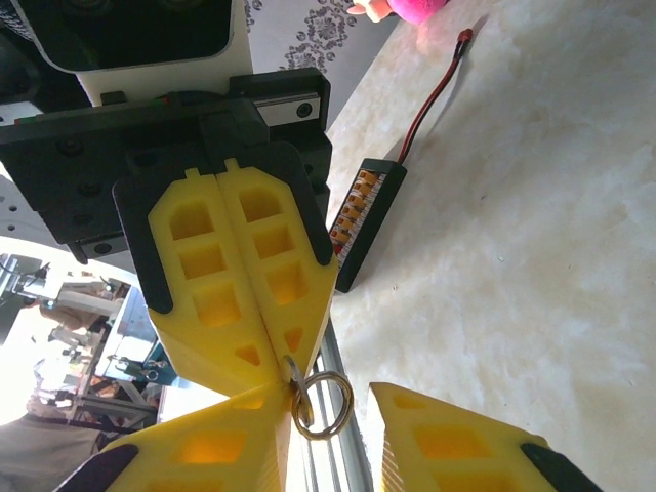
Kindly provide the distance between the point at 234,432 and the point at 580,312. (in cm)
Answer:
Roughly 20.9 centimeters.
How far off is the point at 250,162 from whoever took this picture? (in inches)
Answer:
Depth: 4.5 inches.
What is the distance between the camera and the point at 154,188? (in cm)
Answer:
About 10.6 centimeters from the camera.
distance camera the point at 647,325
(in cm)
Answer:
18.7 centimeters, roughly.
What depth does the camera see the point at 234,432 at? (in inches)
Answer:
The camera is 2.8 inches from the point at 234,432.
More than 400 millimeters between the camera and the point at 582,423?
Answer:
No
